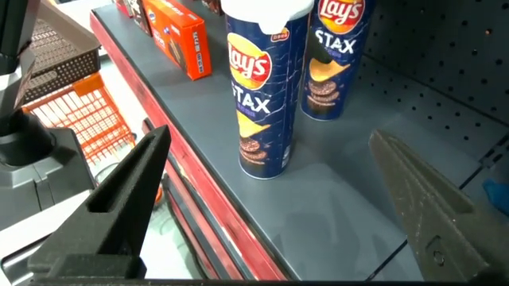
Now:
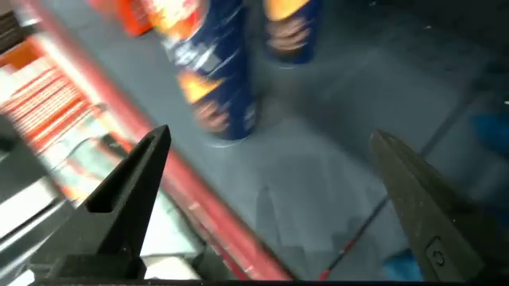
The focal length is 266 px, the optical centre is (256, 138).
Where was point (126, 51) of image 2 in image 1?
[181, 91]
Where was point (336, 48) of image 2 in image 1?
[362, 109]
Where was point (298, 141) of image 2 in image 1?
[323, 185]
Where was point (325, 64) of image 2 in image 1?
[352, 122]
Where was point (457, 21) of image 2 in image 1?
[470, 99]
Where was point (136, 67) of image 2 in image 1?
[188, 106]
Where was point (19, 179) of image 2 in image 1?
[68, 189]
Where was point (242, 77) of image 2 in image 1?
[285, 123]
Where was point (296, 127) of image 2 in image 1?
[322, 172]
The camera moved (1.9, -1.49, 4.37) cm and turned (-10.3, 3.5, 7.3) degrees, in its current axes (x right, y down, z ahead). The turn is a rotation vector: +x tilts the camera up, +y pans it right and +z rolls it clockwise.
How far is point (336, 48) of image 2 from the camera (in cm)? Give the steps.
Same point in image 1: (362, 109)
Lens distortion: small
With the camera's turn undone = (362, 109) rotated by (10.3, -3.5, -7.3) degrees = (340, 48)
Shift in x = 340 − 336 = 4 px, too small to triangulate
Depth by eye ≈ 36.2 cm
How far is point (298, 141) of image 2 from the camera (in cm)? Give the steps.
Same point in image 1: (323, 185)
Lens distortion: small
With the camera's turn undone = (323, 185) rotated by (10.3, -3.5, -7.3) degrees = (308, 129)
Shift in y = 129 − 141 = -12 px
Pixels from centre = 129 − 138 = -9 px
Depth = (focal length × move down − pixels from centre × move ahead) ÷ shift = (266 × (-1.49) − (-9) × 4.37) ÷ (-12) = (-396.34 − (-39.33)) ÷ (-12) = -357.01 ÷ (-12) = 29.8 cm
